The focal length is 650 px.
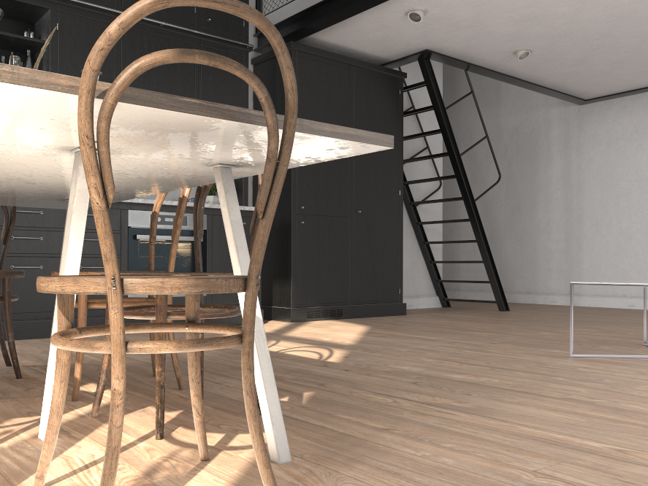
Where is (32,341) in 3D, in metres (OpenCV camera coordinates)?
(-1.82, 0.61, 4.02)

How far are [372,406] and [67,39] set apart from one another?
3.64m

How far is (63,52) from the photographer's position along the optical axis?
4523 mm

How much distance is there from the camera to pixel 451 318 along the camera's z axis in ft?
19.4

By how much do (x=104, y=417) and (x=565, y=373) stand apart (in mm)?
1957

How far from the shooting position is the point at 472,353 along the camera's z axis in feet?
11.5

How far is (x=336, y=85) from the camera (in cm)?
583

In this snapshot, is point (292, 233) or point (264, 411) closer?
point (264, 411)

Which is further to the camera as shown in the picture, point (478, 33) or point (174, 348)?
point (478, 33)

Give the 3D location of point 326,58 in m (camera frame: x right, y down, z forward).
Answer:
(0.02, -1.62, 5.76)

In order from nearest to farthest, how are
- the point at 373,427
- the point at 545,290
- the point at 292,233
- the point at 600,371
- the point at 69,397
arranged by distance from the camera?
the point at 373,427 → the point at 69,397 → the point at 600,371 → the point at 292,233 → the point at 545,290

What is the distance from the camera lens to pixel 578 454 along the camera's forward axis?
1609 mm

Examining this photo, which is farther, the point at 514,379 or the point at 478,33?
the point at 478,33

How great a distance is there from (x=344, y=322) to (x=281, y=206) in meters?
1.14

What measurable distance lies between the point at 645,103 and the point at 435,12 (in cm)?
354

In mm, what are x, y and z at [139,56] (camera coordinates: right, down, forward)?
(-1377, -1389, 4872)

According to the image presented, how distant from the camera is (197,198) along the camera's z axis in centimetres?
230

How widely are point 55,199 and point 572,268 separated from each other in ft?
22.0

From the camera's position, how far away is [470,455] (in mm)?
1600

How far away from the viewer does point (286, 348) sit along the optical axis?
3702mm

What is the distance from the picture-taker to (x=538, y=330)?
477 centimetres

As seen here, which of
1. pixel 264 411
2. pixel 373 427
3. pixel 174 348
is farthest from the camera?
pixel 373 427

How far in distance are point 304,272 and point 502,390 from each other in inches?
127
